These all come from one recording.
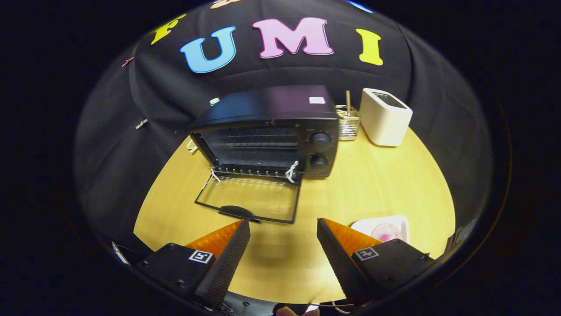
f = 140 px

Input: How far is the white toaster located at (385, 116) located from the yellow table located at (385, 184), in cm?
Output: 22.5 cm
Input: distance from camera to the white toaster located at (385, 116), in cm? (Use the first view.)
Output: 32.1 cm
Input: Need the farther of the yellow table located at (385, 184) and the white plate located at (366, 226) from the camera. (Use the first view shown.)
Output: the yellow table
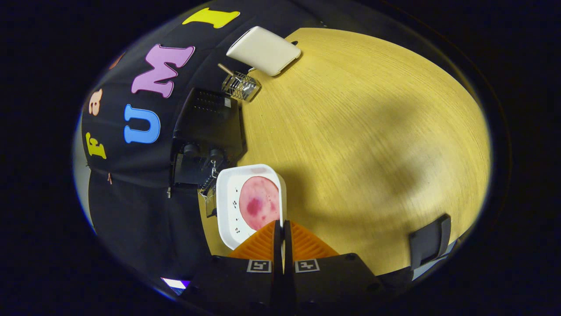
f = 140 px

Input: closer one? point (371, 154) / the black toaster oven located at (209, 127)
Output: point (371, 154)
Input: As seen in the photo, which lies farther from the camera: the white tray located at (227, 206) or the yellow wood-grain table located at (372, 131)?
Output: the white tray
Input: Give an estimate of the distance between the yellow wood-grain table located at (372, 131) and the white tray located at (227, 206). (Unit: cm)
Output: 26.1 cm
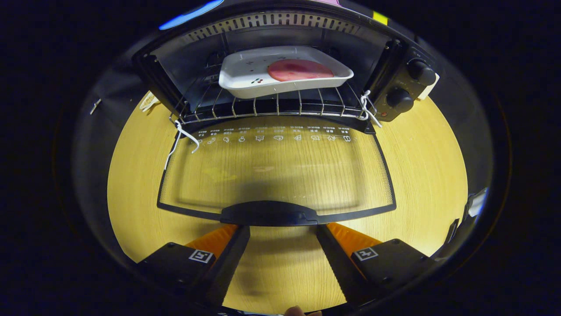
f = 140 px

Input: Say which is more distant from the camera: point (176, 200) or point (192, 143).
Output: point (192, 143)
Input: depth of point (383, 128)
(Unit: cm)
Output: 19.9 cm
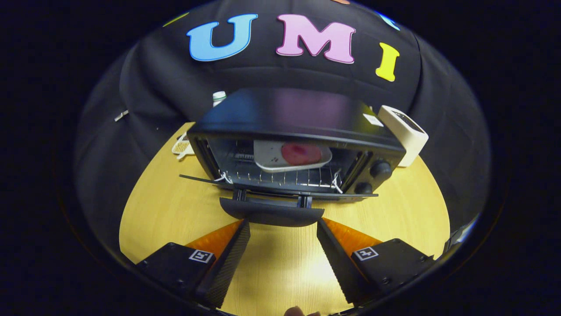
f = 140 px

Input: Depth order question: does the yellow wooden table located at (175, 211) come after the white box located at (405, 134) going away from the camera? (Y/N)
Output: N
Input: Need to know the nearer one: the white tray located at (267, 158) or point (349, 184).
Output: point (349, 184)
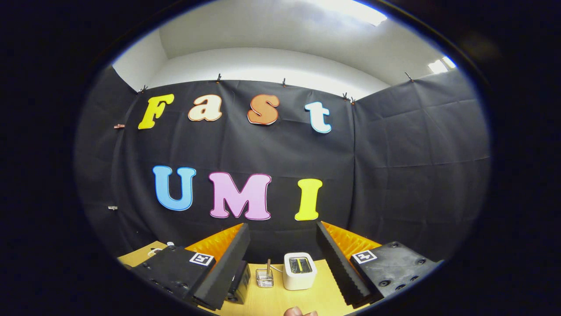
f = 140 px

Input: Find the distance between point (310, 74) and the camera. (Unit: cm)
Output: 124.6 cm
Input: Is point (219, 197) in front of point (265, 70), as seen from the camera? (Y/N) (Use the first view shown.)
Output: Y
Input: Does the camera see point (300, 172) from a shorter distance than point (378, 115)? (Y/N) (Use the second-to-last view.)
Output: Y
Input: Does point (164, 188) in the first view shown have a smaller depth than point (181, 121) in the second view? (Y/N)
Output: N
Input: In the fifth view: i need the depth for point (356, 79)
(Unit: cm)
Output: 143.6 cm
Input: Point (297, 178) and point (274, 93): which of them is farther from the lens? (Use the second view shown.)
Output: point (274, 93)
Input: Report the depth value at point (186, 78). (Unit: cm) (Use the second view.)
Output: 47.3 cm
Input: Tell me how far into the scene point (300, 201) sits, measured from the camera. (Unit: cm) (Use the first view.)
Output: 32.5 cm
